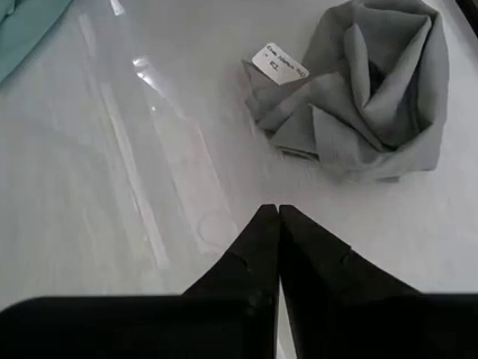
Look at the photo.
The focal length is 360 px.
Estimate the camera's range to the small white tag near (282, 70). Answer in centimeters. 35cm
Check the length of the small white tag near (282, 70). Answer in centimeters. 4cm
